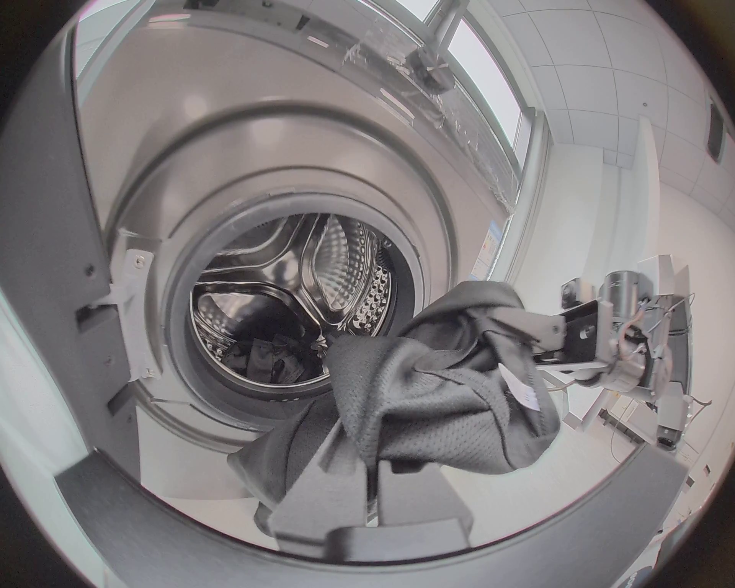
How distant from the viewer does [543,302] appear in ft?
5.62

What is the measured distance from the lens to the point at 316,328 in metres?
0.56

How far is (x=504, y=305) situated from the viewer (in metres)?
0.14

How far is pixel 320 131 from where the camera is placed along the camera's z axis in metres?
0.14

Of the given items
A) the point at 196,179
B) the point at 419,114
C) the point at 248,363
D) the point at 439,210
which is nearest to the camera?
the point at 196,179

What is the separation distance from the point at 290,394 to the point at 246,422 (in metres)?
0.10

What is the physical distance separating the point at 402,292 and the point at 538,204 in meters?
2.52

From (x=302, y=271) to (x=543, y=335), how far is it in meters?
0.45

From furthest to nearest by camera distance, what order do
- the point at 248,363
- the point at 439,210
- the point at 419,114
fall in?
1. the point at 248,363
2. the point at 439,210
3. the point at 419,114

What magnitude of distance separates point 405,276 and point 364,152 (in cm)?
15.9

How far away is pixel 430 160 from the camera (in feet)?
0.62

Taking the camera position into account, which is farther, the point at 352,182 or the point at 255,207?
the point at 352,182

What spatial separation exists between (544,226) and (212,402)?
282.3 centimetres

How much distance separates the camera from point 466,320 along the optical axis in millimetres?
151

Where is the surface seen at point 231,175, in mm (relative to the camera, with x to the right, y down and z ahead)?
(-102, -89, 119)

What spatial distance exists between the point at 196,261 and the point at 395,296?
26.5cm

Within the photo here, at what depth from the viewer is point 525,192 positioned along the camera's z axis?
155.8 cm

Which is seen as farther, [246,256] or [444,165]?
[246,256]

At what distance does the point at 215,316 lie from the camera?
1.318ft

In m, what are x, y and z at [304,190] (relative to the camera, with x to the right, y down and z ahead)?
(-0.051, -0.083, 0.148)

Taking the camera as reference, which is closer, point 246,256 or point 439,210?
point 439,210

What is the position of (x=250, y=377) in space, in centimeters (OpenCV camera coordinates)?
(-24.2, 17.7, 36.0)

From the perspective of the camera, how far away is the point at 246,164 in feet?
0.40
